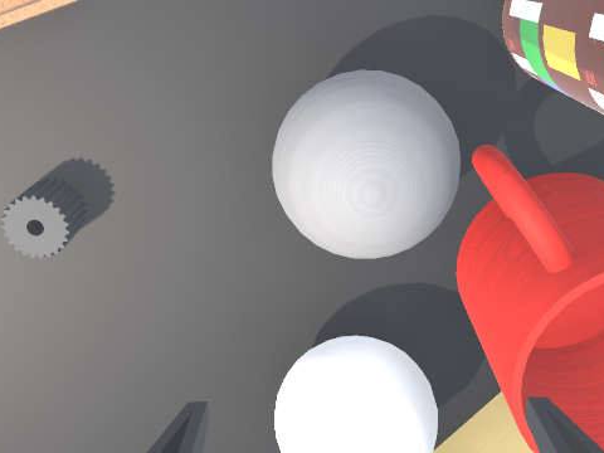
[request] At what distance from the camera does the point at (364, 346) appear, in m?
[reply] 0.279 m
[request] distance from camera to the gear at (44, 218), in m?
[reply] 0.272 m
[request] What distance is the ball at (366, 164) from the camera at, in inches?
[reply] 8.6 in
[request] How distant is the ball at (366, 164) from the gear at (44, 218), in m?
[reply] 0.130 m
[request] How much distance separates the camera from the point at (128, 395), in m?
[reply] 0.327 m
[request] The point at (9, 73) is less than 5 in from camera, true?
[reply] no
